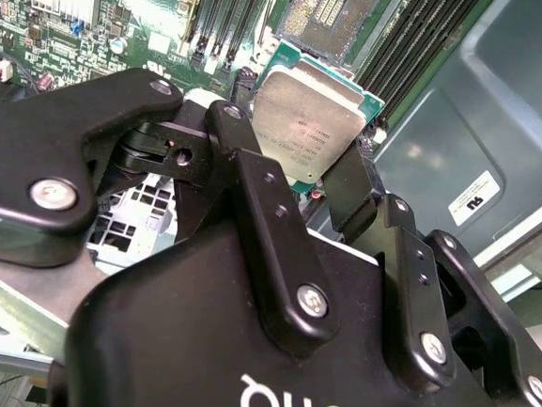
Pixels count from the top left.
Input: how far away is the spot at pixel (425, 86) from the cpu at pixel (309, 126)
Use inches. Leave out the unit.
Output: 6.6
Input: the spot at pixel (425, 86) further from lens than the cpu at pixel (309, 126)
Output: Yes.
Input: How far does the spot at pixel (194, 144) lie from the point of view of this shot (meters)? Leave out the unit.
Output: 0.109
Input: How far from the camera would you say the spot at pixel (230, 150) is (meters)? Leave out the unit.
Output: 0.097
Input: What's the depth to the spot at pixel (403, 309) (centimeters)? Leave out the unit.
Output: 8.1
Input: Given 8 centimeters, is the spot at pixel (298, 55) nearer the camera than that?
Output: No.
